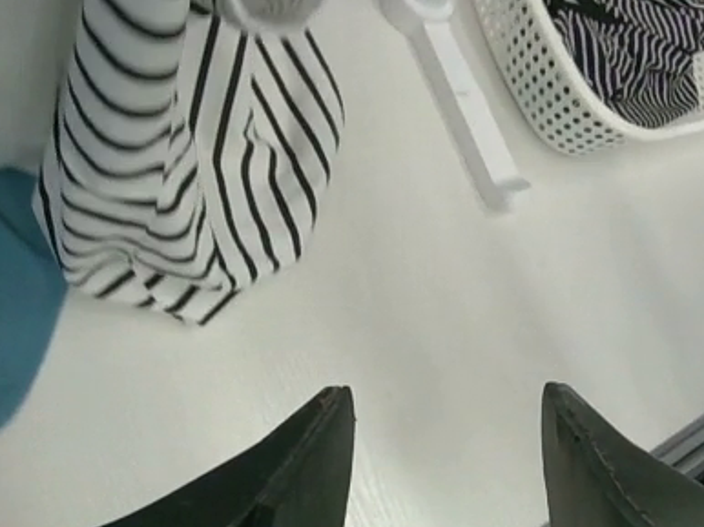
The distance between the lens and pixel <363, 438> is 18 inches.
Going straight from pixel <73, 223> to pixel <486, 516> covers 12 inches.
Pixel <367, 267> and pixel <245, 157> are 4 inches apart.
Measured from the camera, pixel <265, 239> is 18 inches away.
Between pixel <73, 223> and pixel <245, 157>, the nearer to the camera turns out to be pixel <73, 223>.
